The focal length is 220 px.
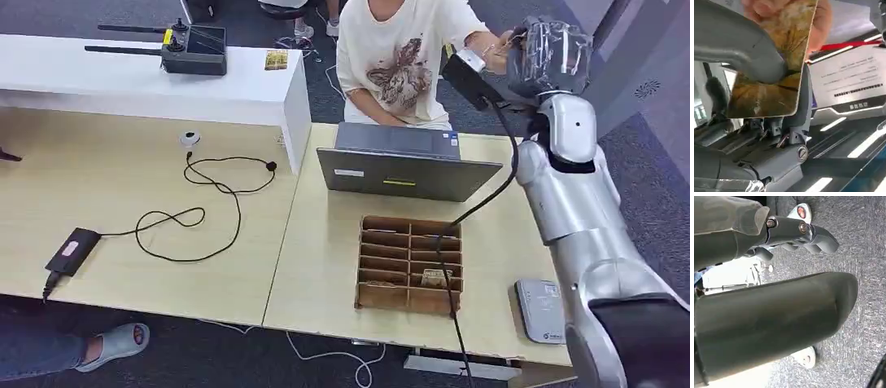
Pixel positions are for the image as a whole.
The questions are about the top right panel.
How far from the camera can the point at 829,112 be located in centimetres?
696.4

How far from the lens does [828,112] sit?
22.853 feet

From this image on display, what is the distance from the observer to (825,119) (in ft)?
23.134

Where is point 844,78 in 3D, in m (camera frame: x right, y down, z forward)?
(1.605, -0.511, 6.592)

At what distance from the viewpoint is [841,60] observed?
6528 mm

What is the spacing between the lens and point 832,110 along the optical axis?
6902mm

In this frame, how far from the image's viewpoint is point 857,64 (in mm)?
6348

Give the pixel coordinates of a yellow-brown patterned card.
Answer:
[771, 100]

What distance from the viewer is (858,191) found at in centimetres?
254.4

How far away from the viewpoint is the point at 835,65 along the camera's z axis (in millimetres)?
6644
